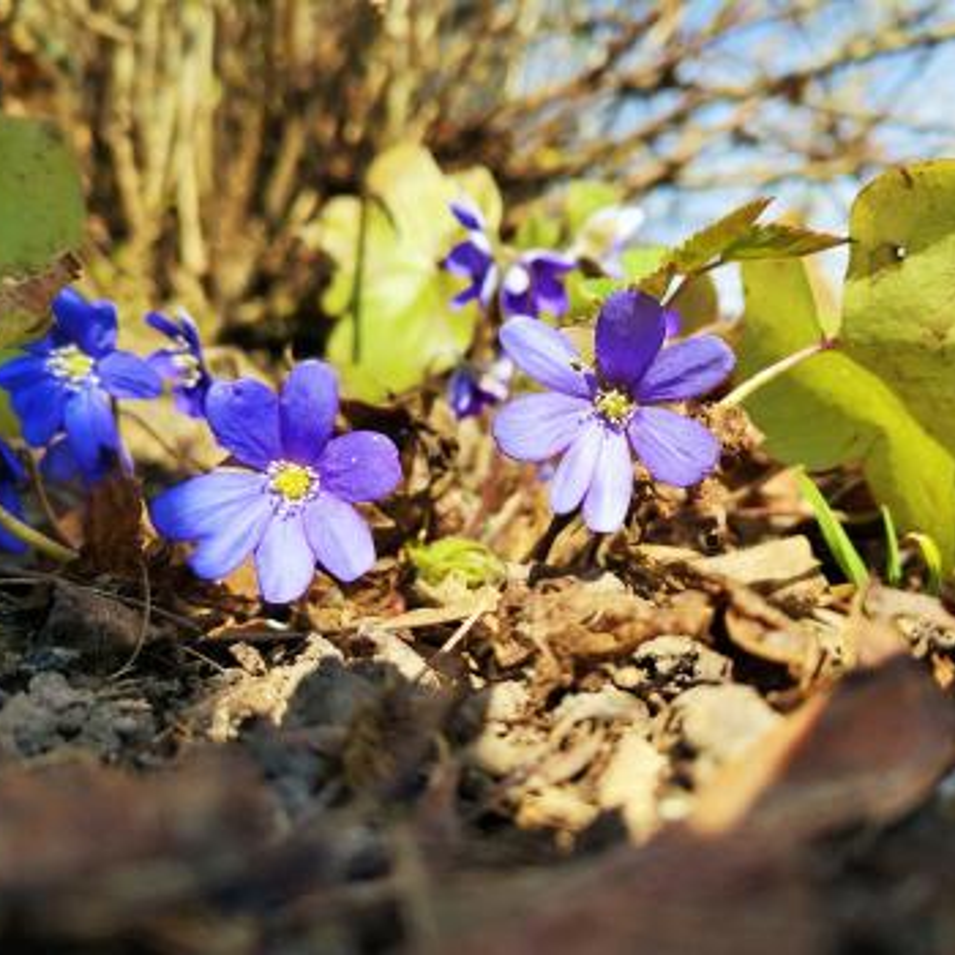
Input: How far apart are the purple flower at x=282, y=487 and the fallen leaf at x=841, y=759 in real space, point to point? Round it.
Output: 8cm
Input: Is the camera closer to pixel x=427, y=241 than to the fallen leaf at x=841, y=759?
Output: no
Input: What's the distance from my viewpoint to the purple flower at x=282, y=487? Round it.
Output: 21cm
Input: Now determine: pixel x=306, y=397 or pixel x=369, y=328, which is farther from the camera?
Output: pixel x=369, y=328
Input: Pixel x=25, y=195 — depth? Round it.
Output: 25cm
